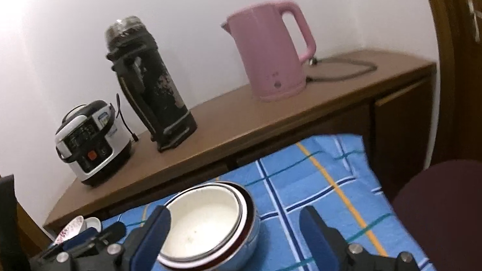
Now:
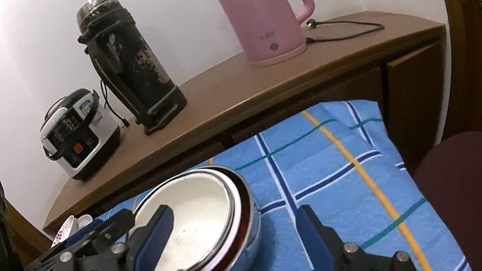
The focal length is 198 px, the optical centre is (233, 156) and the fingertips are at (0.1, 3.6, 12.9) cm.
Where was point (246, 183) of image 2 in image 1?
[251, 195]
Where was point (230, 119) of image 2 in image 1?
[236, 146]
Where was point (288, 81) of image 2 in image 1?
[287, 117]
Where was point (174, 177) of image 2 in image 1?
[192, 188]
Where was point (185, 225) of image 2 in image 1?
[198, 224]
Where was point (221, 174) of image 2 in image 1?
[232, 188]
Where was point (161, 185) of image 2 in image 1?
[181, 194]
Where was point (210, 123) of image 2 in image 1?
[219, 148]
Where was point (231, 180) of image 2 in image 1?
[240, 193]
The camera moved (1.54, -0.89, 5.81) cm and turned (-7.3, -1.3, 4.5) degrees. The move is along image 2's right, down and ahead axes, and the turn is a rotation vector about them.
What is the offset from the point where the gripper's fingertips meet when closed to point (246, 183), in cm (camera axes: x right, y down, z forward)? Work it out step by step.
Match in image 1: (251, 195)
Lens distortion: small
Corrected for the turn = (251, 195) rotated by (7.3, 1.3, -4.5) degrees = (257, 168)
Parallax in y = 168 − 183 = -15 px
Pixels from centre = 168 − 156 = 12 px
Depth = (focal length × move down − pixels from centre × move ahead) ÷ parallax = (198 × (-0.89) − 12 × 5.81) ÷ (-15) = (-176.22 − 69.72) ÷ (-15) = -245.94 ÷ (-15) = 16.4 cm
Right of the camera = (x − centre x) × depth ÷ focal length = (246 − 233) × 16.4 ÷ 198 = 1.1 cm
Down from the camera = (y − centre y) × depth ÷ focal length = (183 − 156) × 16.4 ÷ 198 = 2.2 cm
From the fingertips = (right, down, depth) − fingertips = (1.1, 2.2, 16.4) − (0.1, 3.6, 12.9) = (1.0, -1.4, 3.5) cm
Between the fingers? no
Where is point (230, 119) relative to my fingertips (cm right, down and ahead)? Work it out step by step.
Match in image 1: (236, 146)
Lens distortion: small
Corrected for the turn = (236, 146) rotated by (7.3, 1.3, -4.5) degrees = (239, 120)
Parallax in x = 239 − 230 = 9 px, too small to triangulate
Estimated depth ≈ 30.5 cm
Right of the camera = (x − centre x) × depth ÷ focal length = (230 − 233) × 30.5 ÷ 198 = -0.5 cm
Down from the camera = (y − centre y) × depth ÷ focal length = (119 − 156) × 30.5 ÷ 198 = -5.7 cm
From the fingertips = (right, down, depth) − fingertips = (-0.5, -5.7, 30.5) − (0.1, 3.6, 12.9) = (-0.6, -9.3, 17.6) cm
Between the fingers? no
